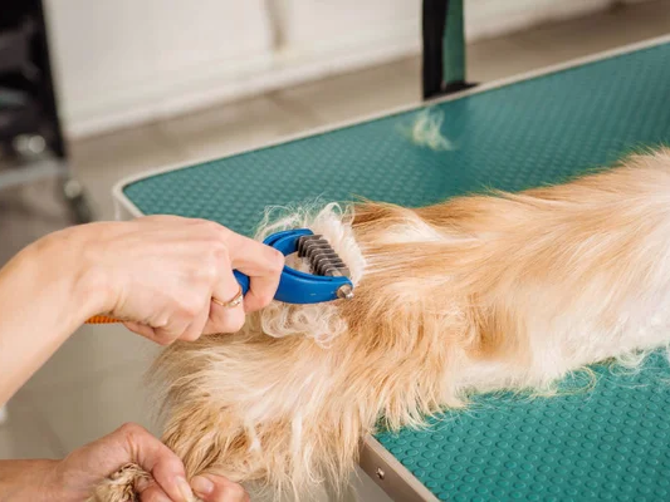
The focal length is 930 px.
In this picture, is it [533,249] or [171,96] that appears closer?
[533,249]

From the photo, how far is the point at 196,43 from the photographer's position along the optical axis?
3.07 metres

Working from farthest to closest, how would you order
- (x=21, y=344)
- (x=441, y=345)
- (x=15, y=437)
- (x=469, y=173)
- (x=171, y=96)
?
(x=171, y=96), (x=15, y=437), (x=469, y=173), (x=441, y=345), (x=21, y=344)

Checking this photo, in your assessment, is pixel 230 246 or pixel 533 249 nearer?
pixel 230 246

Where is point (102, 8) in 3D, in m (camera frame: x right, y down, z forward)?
(-0.72, -0.75, 2.86)

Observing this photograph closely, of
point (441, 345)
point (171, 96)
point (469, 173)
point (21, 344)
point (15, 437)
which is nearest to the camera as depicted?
point (21, 344)

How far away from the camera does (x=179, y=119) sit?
3094mm

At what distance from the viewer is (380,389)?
92 cm

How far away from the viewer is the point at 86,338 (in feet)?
6.98

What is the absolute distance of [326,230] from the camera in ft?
3.40

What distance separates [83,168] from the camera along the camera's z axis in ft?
9.26

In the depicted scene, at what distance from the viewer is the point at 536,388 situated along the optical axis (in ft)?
3.18

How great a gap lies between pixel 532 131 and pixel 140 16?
1742 mm

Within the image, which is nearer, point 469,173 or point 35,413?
point 469,173

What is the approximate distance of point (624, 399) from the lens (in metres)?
0.95

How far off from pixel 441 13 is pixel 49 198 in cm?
139

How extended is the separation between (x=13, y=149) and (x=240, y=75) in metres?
0.79

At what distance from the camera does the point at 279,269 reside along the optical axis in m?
0.89

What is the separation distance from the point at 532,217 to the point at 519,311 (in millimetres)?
149

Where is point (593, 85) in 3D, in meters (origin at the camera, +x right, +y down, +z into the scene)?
(0.48, -0.31, 1.72)

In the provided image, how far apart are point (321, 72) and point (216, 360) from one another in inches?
96.3

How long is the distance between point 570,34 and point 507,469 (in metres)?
2.88

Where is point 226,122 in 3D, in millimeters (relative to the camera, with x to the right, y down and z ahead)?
(-355, -423, 3045)
